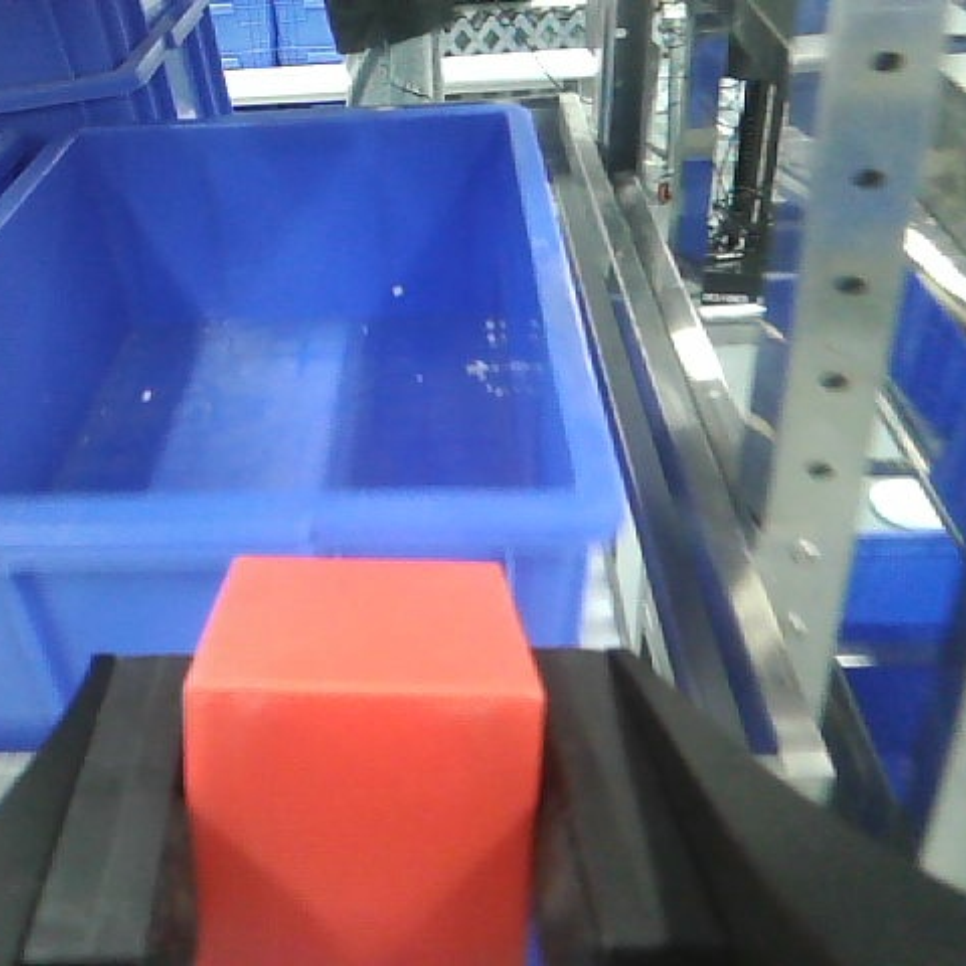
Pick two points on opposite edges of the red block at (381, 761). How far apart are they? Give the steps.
Physical size ~ 3.3 cm
Opposite edges: (184, 761), (542, 761)
Size in pixels = 542 - 184 = 358 px
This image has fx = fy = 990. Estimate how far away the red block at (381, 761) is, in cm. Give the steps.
Distance = focal length * physical size / size in pixels = 990 * 3.3 / 358 = 9.1 cm
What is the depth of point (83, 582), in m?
0.401
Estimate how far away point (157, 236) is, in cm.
78.9
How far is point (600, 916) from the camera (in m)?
0.076
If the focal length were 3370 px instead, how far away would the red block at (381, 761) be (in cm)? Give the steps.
Distance = focal length * physical size / size in pixels = 3370 * 3.3 / 358 = 31.1 cm
